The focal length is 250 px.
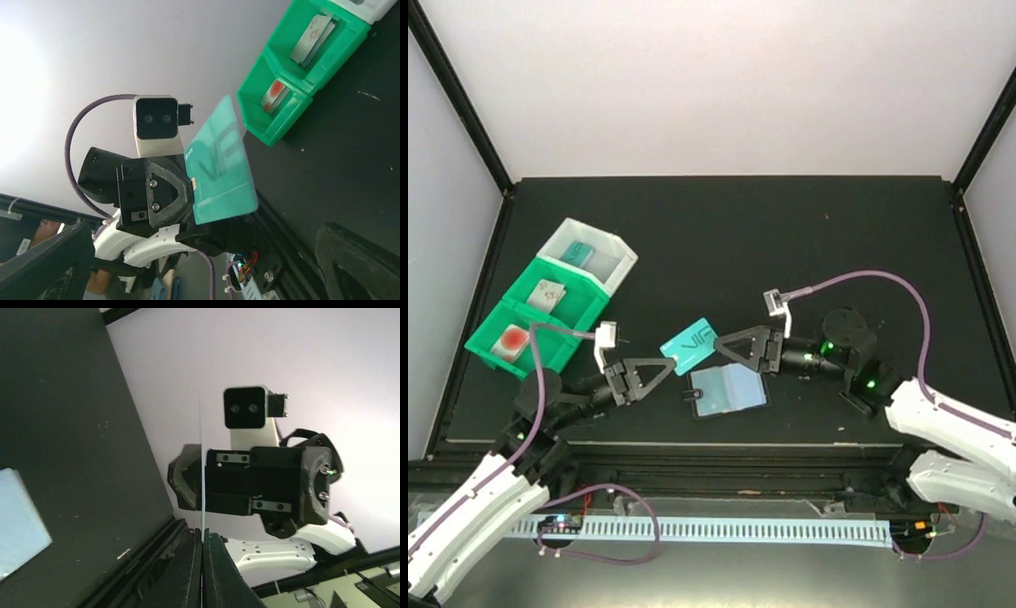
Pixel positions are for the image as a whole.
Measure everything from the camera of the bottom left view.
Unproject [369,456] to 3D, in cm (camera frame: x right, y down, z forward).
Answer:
(49.7, -0.9, 71.4)

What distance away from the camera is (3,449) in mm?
279

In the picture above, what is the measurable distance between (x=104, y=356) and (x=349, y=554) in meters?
0.751

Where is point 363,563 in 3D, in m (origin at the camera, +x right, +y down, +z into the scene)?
(0.483, 0.307, 0.717)

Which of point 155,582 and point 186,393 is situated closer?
point 155,582

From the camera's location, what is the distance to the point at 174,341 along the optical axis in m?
0.812

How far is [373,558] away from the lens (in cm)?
70.9

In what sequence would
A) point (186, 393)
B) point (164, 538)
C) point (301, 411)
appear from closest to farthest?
1. point (164, 538)
2. point (301, 411)
3. point (186, 393)

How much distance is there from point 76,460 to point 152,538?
25.8cm

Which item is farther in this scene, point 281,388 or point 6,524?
point 281,388

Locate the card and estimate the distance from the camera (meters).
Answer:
[202, 464], 0.227 meters

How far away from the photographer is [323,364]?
2.391ft

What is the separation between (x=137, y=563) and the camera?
46.5cm

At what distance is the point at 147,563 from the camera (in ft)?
1.565

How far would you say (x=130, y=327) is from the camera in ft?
2.741

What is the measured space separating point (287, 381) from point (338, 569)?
53.2 centimetres

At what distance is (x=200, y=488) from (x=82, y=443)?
0.293 metres

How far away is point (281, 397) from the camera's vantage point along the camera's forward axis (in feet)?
0.780
